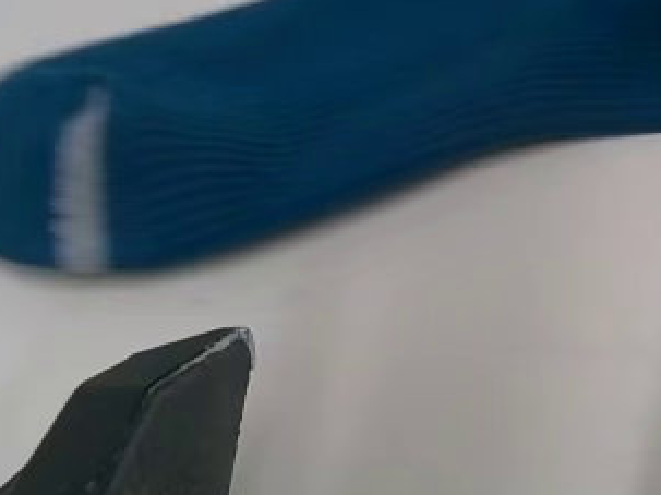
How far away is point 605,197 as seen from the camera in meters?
0.197

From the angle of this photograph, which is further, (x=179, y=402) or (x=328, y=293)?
(x=328, y=293)

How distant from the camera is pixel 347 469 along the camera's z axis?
16.1 centimetres

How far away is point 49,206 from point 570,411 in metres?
0.115

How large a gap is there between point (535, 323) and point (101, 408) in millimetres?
119

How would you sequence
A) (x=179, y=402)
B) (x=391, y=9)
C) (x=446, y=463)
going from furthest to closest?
(x=391, y=9) → (x=446, y=463) → (x=179, y=402)

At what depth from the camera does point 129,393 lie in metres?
0.077

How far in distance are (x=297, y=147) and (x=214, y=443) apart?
116 millimetres

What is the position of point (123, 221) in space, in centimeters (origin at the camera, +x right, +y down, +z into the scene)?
(-4.2, -0.5, 18.8)

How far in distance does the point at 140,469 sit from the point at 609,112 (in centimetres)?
16.5

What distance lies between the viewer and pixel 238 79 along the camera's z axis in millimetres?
211

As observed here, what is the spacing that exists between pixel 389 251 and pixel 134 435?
0.125 meters

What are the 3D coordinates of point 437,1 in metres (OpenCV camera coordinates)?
(0.028, -0.065, 0.226)

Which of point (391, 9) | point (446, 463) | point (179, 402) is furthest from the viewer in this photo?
point (391, 9)

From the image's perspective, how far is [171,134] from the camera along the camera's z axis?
193 mm

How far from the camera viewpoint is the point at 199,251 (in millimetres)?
189

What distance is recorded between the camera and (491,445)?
0.529 feet

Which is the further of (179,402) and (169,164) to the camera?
(169,164)

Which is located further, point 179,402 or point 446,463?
point 446,463

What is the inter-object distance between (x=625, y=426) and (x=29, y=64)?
15.3 centimetres

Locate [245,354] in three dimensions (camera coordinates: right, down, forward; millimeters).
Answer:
(-10, 12, 103)

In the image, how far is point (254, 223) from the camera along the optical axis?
0.190m

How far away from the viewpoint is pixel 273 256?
0.637 feet
